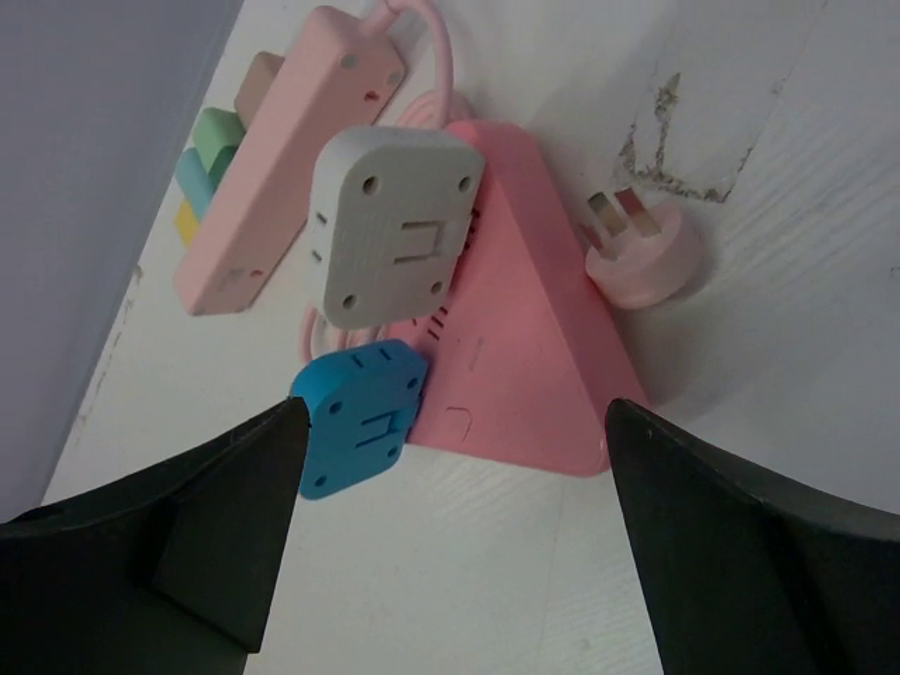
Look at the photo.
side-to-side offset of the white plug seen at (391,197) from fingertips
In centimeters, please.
Left 1.9 cm
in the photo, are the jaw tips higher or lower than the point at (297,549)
Higher
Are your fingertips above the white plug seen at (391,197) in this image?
No
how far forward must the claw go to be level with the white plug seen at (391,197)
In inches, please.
2.1 in
